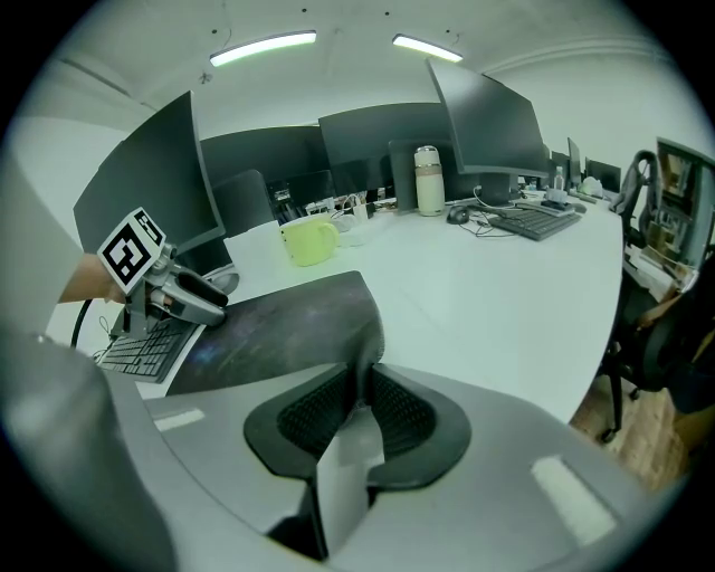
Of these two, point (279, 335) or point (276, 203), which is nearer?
point (279, 335)

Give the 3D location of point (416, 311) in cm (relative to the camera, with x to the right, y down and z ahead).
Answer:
(5.9, 2.9, 16.7)

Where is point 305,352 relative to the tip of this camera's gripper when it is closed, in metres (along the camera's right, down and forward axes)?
(-0.041, 0.009, 0.034)

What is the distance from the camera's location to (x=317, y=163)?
69.0cm

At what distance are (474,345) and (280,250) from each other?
1.084 ft

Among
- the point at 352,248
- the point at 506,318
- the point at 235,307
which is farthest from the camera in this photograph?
the point at 352,248

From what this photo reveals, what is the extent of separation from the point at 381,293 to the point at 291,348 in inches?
4.71

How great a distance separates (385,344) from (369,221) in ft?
1.235

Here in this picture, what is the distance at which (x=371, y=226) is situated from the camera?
0.409 m

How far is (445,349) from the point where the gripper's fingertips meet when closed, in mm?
78

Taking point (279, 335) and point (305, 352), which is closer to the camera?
point (305, 352)

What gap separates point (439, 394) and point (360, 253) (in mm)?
293

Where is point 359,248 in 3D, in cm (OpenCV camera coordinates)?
(0.0, -7.4, 35.3)

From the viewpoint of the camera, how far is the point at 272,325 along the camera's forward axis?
0.184m

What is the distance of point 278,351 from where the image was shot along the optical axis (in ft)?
0.481

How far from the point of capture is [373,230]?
402 millimetres

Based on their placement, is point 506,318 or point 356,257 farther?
point 356,257

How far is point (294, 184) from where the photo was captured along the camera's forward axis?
65.4 cm

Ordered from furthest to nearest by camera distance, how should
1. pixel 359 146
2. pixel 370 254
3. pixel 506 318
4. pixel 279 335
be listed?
pixel 359 146 → pixel 370 254 → pixel 279 335 → pixel 506 318

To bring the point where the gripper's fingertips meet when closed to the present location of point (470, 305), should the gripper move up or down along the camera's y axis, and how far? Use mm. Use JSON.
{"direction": "up", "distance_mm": 30}

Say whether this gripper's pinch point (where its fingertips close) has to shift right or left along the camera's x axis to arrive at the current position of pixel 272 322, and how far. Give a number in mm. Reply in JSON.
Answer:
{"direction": "left", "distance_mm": 99}

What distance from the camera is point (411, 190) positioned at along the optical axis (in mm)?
513

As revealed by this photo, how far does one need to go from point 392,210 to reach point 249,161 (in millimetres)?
607

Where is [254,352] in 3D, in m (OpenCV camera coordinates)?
(-0.109, 0.072, 0.151)

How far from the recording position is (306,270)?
1.020 feet

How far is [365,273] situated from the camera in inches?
10.08

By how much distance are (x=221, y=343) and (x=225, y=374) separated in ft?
0.185
